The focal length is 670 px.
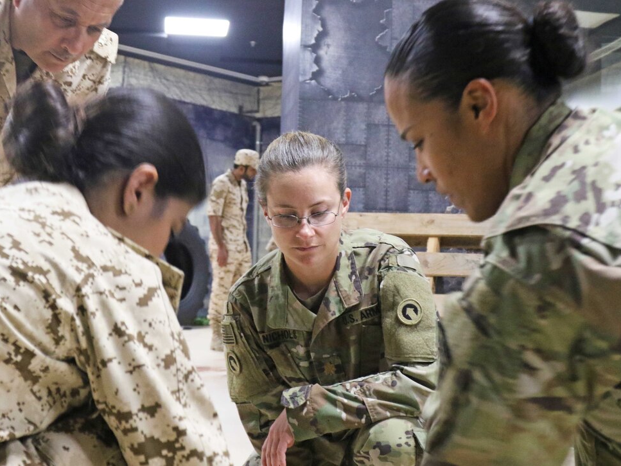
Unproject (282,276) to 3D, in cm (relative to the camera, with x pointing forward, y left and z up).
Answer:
(189, 8, -12)

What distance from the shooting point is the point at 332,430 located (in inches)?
65.7

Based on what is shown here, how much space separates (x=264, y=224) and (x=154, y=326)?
28.0ft

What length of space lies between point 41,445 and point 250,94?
9.01m

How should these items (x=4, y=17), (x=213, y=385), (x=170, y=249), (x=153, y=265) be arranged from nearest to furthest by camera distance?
(x=153, y=265) → (x=4, y=17) → (x=213, y=385) → (x=170, y=249)

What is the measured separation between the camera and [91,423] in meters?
1.13

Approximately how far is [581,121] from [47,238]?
0.78 m

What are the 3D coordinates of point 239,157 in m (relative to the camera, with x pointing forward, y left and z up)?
(6.72, 0.71, 0.76)

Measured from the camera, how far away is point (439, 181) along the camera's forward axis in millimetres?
1022

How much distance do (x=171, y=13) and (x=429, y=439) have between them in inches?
287

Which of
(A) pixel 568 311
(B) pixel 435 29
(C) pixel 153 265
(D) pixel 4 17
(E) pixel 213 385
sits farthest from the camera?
(E) pixel 213 385

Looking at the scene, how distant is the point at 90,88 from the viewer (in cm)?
219

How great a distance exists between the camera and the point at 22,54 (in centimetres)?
197

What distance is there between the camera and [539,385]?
78 centimetres

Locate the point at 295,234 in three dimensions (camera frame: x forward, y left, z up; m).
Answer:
(1.77, 0.04, -0.01)

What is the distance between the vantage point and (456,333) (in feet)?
2.68

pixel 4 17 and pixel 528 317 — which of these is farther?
pixel 4 17

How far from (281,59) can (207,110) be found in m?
1.22

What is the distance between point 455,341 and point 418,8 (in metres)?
3.88

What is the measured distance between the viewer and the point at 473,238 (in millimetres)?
3835

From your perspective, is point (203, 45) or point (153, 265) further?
point (203, 45)

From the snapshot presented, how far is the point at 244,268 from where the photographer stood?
665 centimetres

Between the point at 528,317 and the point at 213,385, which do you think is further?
the point at 213,385
